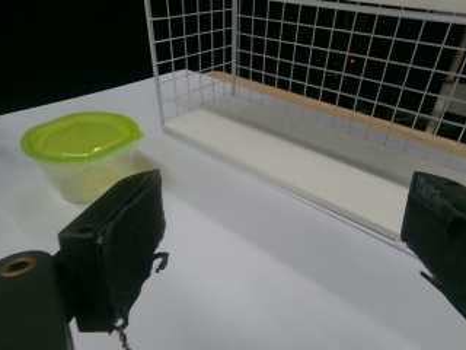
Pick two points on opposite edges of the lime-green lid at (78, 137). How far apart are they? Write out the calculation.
Physical size: about 11.2 cm
Endpoints: (22, 137), (140, 137)
Apparent size = 140 - 22 = 118 px
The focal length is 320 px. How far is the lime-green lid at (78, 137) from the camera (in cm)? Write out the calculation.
Distance = focal length * physical size / apparent size = 320 * 11.2 / 118 = 30.4 cm
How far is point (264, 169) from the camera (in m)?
0.361
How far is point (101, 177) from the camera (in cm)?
30.6
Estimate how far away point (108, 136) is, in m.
0.319
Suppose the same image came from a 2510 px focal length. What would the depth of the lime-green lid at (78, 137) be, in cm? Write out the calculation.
Distance = focal length * physical size / apparent size = 2510 * 11.2 / 118 = 238.2 cm
